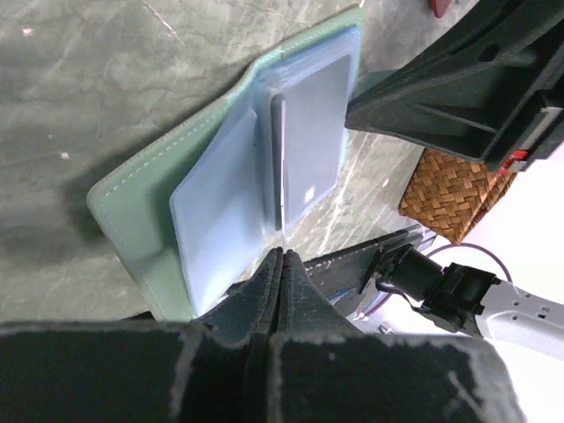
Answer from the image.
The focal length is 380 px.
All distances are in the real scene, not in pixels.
distance from pixel x=367, y=226 to pixel x=488, y=148 is roughly 8.0 inches
Pixel x=367, y=226 appears at a camera distance of 15.5 inches.
The camera depth at pixel x=188, y=198 is 5.2 inches.
In this photo, of pixel x=307, y=344 and pixel x=285, y=220, the one closer to the camera is pixel x=307, y=344.
In the real scene, pixel x=285, y=220 and pixel x=363, y=305 are separated by 16.0 inches, point to point.
Pixel x=514, y=62 appears at a camera distance of 6.3 inches.
The estimated depth of pixel x=363, y=305 from the camera is 22.6 inches.
